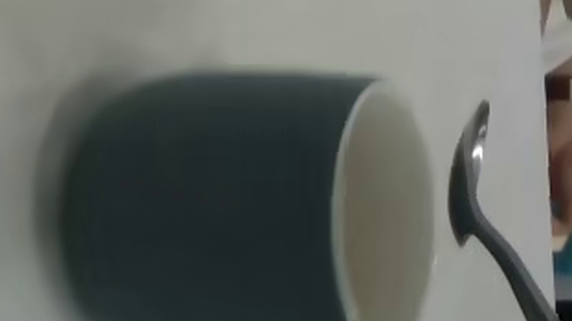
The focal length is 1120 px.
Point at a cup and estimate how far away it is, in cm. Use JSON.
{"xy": [248, 215], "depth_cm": 29.1}
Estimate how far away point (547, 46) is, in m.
1.09
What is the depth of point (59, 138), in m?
0.33
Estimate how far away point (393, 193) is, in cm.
33.5
